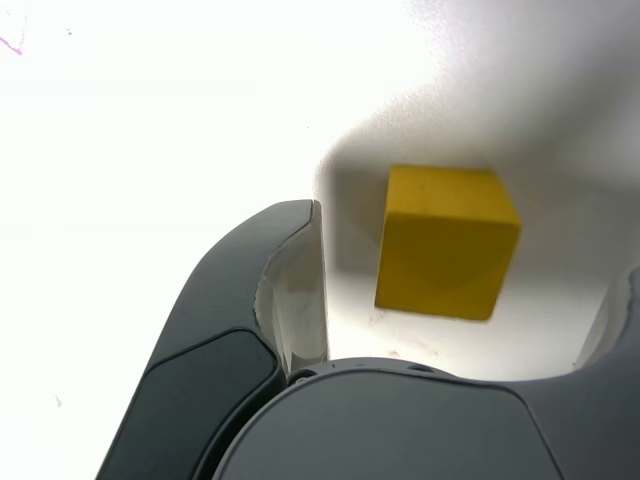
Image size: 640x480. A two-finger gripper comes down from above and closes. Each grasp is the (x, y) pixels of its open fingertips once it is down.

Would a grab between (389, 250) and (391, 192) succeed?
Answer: No

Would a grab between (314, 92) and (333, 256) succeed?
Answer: No

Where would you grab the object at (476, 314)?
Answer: [[325, 211], [565, 206]]

